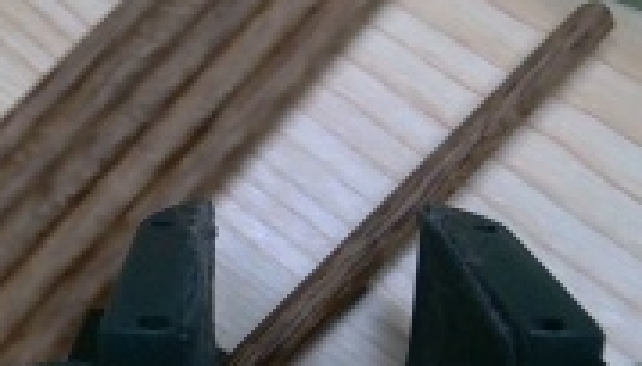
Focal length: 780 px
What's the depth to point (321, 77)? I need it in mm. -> 135 mm
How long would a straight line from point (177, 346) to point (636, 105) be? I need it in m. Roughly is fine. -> 0.10 m
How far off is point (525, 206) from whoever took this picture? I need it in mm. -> 125 mm
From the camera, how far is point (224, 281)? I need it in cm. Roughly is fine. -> 11 cm
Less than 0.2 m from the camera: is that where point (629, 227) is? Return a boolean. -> true
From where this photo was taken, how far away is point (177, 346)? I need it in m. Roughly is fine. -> 0.07 m
